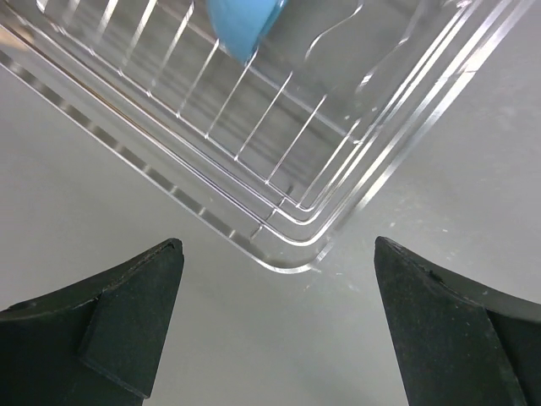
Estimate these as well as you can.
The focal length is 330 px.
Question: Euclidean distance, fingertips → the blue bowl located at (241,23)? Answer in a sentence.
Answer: The gap is 13.0 centimetres.

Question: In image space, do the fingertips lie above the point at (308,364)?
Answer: Yes.

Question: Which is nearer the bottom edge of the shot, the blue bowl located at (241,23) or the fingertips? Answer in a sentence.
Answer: The fingertips are nearer the bottom of the shot than the blue bowl located at (241,23).

